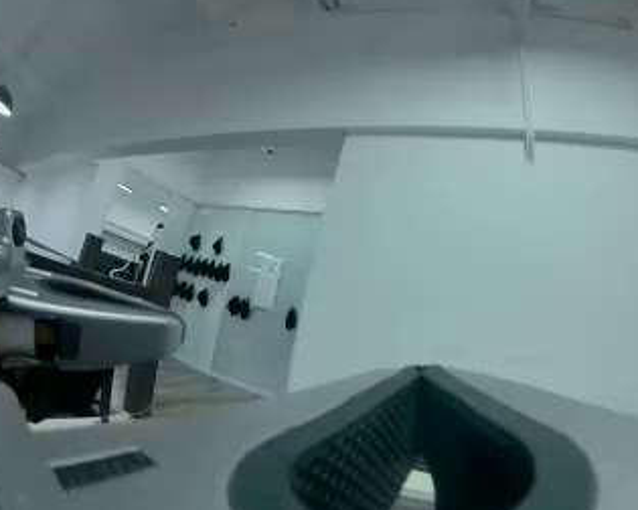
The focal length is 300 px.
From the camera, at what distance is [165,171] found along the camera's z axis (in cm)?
486.3

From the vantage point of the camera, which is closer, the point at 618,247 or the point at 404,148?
the point at 618,247

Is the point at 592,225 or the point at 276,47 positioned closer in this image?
the point at 592,225

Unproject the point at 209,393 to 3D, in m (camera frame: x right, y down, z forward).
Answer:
(-1.189, 1.434, 3.246)

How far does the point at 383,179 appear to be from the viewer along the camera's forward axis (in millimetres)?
1516

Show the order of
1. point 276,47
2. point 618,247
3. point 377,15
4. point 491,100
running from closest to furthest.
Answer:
point 618,247, point 491,100, point 377,15, point 276,47

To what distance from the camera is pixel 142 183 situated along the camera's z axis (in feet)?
16.393

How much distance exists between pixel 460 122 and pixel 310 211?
8.026ft

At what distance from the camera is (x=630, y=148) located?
938 millimetres

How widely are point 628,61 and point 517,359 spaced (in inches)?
74.62

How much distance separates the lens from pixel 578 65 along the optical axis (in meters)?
1.110

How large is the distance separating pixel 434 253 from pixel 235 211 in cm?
349.6

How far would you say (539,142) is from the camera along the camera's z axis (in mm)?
1184

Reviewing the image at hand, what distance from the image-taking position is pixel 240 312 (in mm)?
3839

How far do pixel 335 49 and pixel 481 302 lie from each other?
1.948 m

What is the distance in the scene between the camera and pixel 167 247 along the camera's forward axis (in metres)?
4.779

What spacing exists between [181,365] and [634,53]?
5.532 meters

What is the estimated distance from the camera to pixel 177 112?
8.216 feet

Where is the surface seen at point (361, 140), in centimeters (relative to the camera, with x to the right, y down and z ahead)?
(21.6, -64.4, 164.6)

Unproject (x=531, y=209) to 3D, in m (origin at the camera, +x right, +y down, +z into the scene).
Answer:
(0.948, -0.193, 1.137)

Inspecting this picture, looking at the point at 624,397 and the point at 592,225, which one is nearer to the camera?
the point at 624,397

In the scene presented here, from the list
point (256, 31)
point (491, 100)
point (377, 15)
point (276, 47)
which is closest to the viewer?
point (491, 100)

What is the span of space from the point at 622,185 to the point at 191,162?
521.5 centimetres
